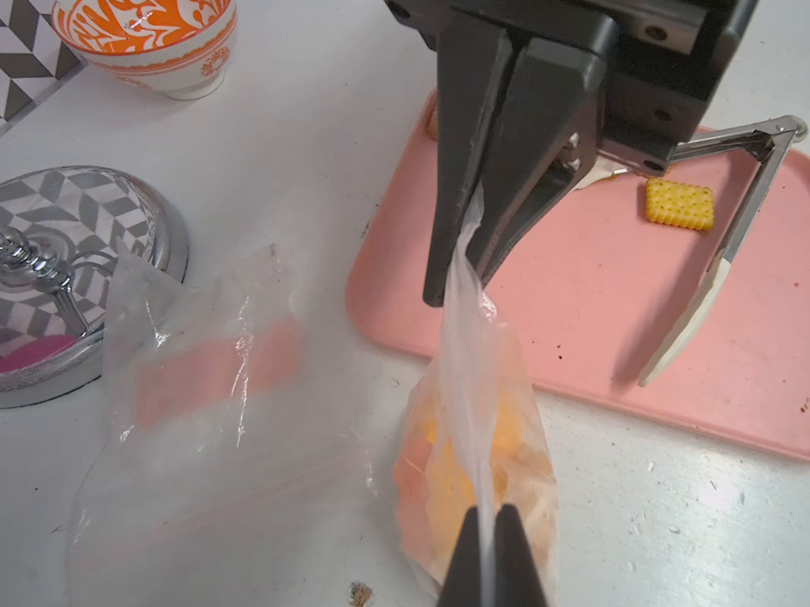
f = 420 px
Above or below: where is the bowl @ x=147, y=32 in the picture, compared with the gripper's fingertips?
Above
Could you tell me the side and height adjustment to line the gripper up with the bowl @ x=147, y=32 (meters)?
Left: 0.256 metres, then up: 0.094 metres
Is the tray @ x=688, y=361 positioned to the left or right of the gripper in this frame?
Right
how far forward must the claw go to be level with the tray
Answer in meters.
0.140 metres
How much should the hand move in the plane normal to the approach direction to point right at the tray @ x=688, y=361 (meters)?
Right: 0.131 metres, then down: 0.071 metres
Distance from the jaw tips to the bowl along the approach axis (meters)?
0.326 metres
